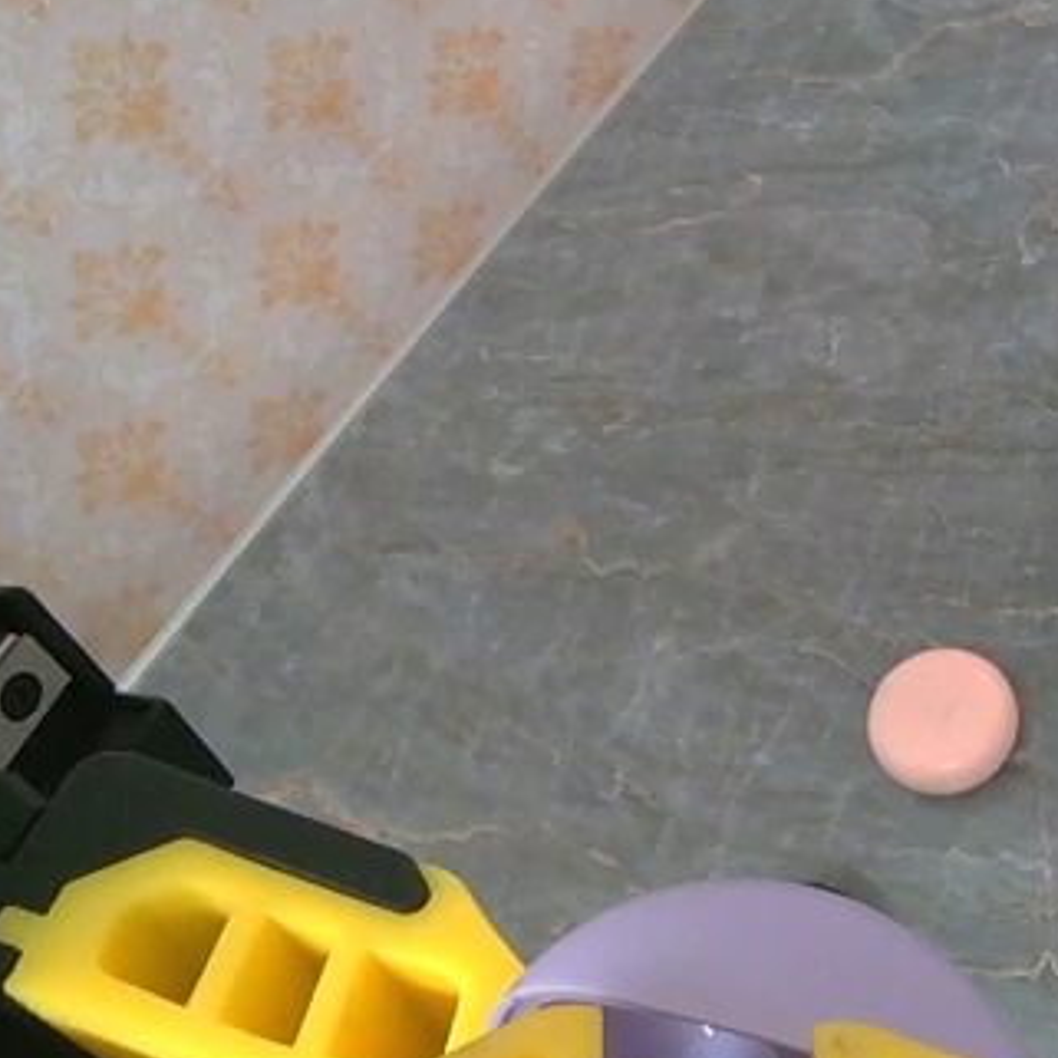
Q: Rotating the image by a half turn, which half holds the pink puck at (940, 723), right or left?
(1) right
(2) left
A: 2
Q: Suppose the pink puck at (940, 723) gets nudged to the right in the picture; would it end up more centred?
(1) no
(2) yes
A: 1
